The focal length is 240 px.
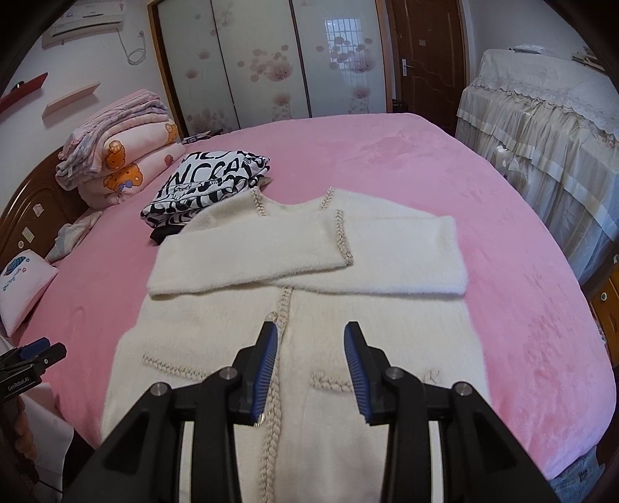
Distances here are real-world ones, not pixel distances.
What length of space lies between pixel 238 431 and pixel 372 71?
229.1 centimetres

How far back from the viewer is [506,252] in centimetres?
32.8

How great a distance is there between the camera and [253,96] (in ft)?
5.583

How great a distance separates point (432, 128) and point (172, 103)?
2.356m

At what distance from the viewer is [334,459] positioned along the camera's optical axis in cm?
17.9

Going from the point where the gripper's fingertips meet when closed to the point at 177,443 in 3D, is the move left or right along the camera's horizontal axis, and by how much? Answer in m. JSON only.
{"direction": "left", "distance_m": 0.045}

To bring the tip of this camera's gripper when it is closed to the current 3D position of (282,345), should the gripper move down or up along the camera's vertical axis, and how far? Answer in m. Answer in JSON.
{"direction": "down", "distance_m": 0.056}

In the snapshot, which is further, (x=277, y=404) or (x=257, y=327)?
(x=257, y=327)

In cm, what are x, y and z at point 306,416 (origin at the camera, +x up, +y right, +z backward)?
(-15.7, -0.4, -21.2)

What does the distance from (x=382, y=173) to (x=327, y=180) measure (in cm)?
15.1

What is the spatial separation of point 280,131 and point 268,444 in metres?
1.301

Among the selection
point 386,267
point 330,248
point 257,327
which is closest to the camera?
point 257,327

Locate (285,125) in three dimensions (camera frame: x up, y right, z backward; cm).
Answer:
(83.5, -15.0, -122.4)

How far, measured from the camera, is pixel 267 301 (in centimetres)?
33.5

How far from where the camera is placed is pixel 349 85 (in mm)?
1578

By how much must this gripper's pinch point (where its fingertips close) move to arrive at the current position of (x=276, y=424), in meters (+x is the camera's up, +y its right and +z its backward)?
(-0.130, -0.037, -0.079)

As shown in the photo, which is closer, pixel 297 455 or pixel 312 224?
pixel 297 455

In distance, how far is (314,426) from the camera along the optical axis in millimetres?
205

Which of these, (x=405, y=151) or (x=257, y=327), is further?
(x=405, y=151)

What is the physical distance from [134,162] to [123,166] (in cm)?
8.0

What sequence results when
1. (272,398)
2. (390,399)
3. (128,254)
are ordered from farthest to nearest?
(128,254) → (272,398) → (390,399)

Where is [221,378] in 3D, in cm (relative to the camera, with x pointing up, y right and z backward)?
(-4.0, -3.2, -7.5)

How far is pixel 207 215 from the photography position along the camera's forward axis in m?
0.485

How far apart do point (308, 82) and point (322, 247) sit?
1956mm

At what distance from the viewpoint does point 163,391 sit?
0.209 ft

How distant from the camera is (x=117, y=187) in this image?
0.855m

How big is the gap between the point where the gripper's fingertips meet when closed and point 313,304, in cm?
19.4
